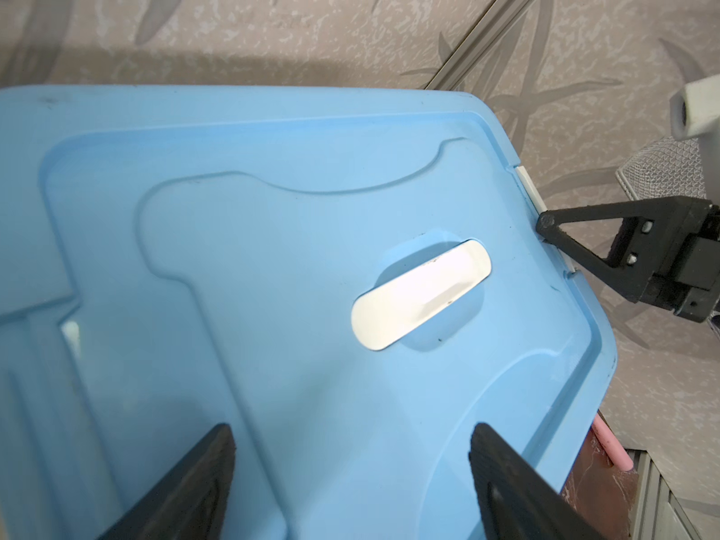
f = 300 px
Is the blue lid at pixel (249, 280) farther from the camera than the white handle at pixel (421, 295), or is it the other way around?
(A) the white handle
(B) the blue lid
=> (A)
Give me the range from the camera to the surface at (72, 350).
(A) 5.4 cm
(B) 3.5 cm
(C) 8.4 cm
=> (C)
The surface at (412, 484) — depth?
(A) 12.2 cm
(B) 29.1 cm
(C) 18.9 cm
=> (A)
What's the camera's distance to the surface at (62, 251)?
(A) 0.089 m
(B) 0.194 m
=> (A)
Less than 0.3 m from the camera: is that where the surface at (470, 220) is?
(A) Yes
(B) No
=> (A)
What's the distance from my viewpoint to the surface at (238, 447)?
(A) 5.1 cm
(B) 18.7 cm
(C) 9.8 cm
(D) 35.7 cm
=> (C)
